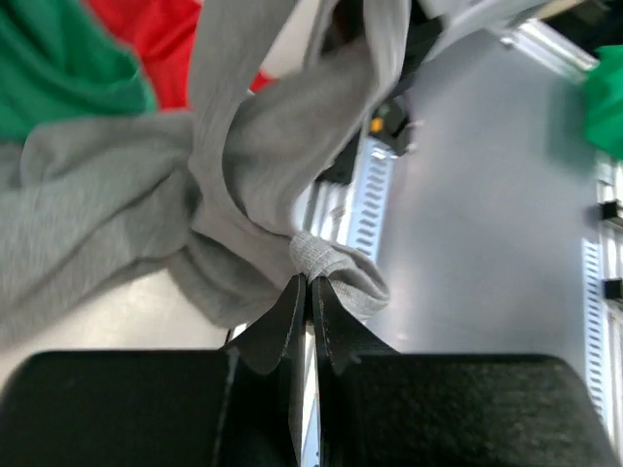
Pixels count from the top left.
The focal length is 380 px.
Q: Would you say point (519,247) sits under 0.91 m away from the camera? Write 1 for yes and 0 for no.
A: 1
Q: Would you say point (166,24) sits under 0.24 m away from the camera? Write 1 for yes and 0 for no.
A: 0
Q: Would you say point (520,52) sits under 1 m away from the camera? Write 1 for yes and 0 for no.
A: 1
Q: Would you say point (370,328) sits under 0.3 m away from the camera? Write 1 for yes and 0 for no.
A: 0
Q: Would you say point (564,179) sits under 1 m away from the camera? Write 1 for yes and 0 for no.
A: 1
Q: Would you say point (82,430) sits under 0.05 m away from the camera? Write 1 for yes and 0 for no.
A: 1
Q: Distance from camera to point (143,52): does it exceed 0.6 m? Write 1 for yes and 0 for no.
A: 0
